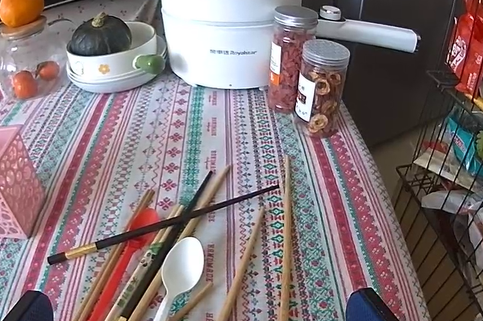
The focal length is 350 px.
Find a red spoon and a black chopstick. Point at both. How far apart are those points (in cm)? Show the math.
Red spoon: at (146, 217), depth ≈ 34.5 cm
Black chopstick: at (114, 239), depth ≈ 32.6 cm
Difference across the image ≈ 3.5 cm
Depth difference = 34.5 − 32.6 = 1.9 cm
Straight-line distance = √(difference across the image² + depth difference²) = √(3.5² + 1.9²) = 4.0 cm
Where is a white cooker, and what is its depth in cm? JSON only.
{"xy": [216, 11], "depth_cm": 41.5}
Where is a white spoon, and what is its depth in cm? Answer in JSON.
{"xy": [185, 263], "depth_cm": 30.2}
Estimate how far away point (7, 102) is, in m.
0.54
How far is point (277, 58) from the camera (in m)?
0.43
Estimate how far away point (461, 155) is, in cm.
36.8
